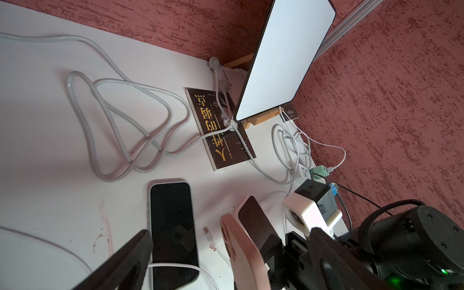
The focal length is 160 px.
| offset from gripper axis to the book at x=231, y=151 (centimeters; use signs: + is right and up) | (0.3, -11.3) |
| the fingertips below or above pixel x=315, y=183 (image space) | below |
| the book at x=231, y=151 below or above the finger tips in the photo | above |
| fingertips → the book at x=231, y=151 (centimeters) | 31.8 |
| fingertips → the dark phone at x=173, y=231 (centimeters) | 20.8 |
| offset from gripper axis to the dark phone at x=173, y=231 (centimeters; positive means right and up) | (-9.2, -14.9) |
